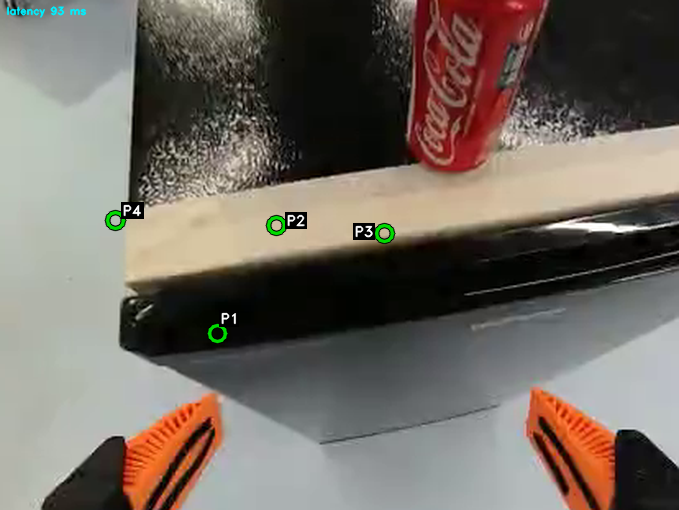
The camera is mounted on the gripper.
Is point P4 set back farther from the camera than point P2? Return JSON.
{"value": true}

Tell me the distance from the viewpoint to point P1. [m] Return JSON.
{"value_m": 0.211}

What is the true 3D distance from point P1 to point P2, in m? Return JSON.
{"value_m": 0.069}

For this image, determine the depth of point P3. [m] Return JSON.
{"value_m": 0.226}

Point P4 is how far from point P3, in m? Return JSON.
{"value_m": 1.238}

